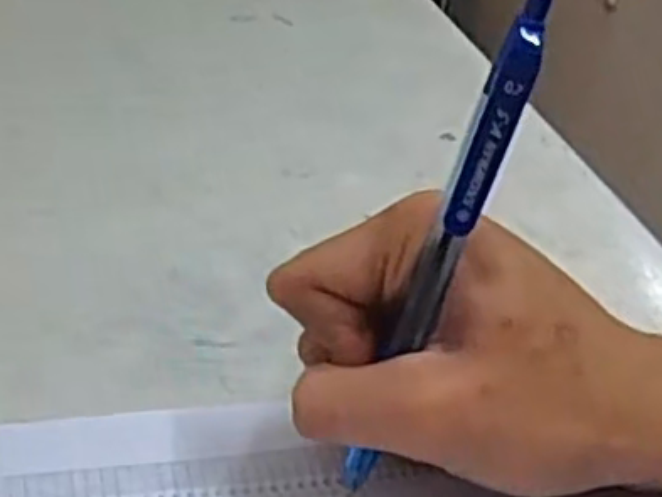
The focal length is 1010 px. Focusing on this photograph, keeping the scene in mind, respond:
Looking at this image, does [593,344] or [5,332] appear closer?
[593,344]

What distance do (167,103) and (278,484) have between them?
0.29 metres

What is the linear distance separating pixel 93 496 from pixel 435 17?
550mm

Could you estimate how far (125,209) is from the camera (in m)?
0.43

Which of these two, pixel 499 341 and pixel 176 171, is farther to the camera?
pixel 176 171

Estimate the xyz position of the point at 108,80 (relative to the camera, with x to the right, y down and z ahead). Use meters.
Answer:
(-0.118, -0.090, 0.540)

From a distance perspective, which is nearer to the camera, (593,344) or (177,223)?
(593,344)

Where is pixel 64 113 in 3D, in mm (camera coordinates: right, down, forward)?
(-130, -66, 498)

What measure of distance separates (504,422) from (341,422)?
0.04 m

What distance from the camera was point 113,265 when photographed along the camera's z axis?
0.39 metres

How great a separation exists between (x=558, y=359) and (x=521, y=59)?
7.6 centimetres

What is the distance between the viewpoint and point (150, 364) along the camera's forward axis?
0.34m

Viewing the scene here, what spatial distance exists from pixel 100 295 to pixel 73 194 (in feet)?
0.26

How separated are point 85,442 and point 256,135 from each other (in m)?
0.25

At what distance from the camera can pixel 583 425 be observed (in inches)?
10.04

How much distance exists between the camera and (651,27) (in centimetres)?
189.1

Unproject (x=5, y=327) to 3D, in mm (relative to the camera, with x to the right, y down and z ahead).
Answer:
(-111, 27, 347)

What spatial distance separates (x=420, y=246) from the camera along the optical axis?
0.26 metres

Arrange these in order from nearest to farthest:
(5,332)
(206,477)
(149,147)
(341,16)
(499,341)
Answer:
1. (499,341)
2. (206,477)
3. (5,332)
4. (149,147)
5. (341,16)

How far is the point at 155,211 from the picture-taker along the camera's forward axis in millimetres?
433

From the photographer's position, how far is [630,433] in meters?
0.26

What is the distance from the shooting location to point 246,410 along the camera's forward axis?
0.31m

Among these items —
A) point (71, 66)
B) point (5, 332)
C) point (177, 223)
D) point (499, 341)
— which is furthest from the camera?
point (71, 66)
